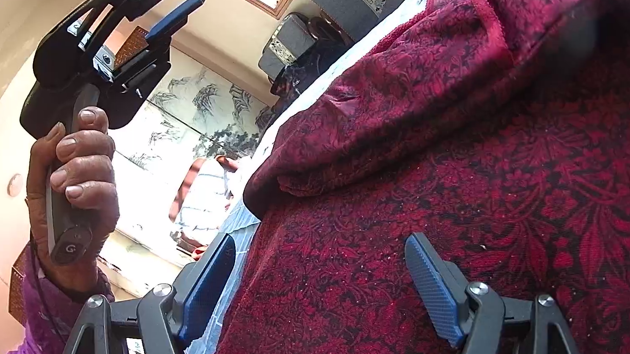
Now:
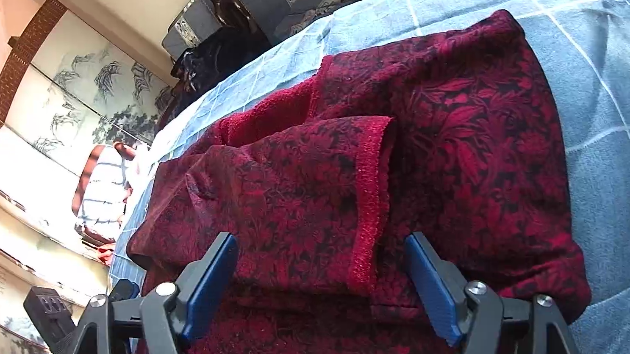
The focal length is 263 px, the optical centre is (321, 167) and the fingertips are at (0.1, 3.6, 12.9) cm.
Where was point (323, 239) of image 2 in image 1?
[465, 52]
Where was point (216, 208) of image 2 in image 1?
[358, 100]
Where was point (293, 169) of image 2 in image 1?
[429, 31]
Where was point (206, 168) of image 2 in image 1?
[344, 82]
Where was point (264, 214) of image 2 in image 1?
[412, 63]
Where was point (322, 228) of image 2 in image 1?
[462, 47]
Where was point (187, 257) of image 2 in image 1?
[328, 148]
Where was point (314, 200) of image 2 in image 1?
[450, 38]
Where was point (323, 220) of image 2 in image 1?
[461, 44]
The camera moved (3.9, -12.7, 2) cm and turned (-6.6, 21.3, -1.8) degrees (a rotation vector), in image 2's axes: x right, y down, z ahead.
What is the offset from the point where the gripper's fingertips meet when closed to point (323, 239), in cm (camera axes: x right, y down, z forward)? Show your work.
In image 1: (465, 52)
Lens distortion: too large to triangulate
Depth ≈ 12.9 cm
Right of the camera = (x - centre x) · depth / focal length = (323 - 321) · 12.9 / 263 = 0.1 cm
Down from the camera = (y - centre y) · depth / focal length = (239 - 167) · 12.9 / 263 = 3.5 cm
Offset = (right, down, depth) - fingertips = (0.1, 3.5, 12.9) - (0.1, 3.6, 12.9) = (0.0, -0.1, 0.0) cm
Between the fingers? yes
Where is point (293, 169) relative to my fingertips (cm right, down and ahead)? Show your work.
In image 1: (429, 31)
Lens distortion: too large to triangulate
Depth ≈ 15.6 cm
Right of the camera = (x - centre x) · depth / focal length = (293 - 321) · 15.6 / 263 = -1.7 cm
Down from the camera = (y - centre y) · depth / focal length = (169 - 167) · 15.6 / 263 = 0.1 cm
Offset = (right, down, depth) - fingertips = (-1.7, 0.1, 15.6) - (0.1, 3.6, 12.9) = (-1.8, -3.5, 2.7) cm
Between the fingers? no
